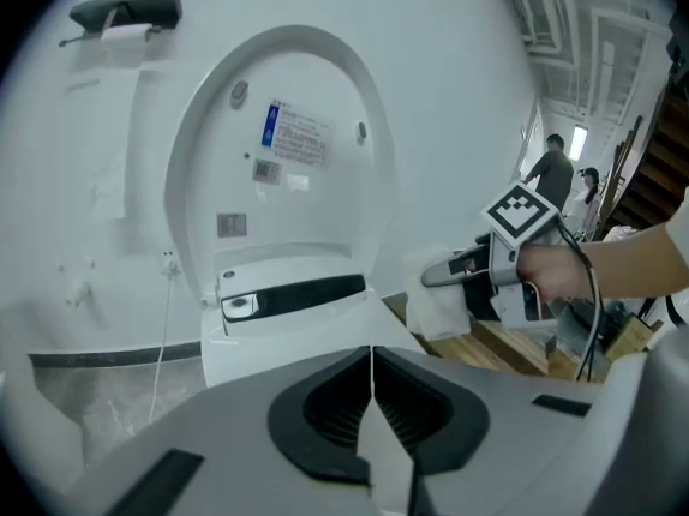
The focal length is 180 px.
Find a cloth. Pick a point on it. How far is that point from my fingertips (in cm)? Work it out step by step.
Where the fingertips would meet: at (380, 345), depth ≈ 11.0 cm
Cloth: at (437, 315), depth ≈ 24.6 cm
Forward = object depth - fingertip depth = 24.6 - 11.0 = 13.6 cm
Right of the fingertips ≈ 9.1 cm
Down from the fingertips ≈ 2.3 cm
Distance = √(forward² + right² + down²) = √(13.6² + 9.1² + 2.3²) = 16.5 cm
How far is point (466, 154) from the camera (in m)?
0.918
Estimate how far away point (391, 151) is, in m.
0.378
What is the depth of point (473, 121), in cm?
81.4
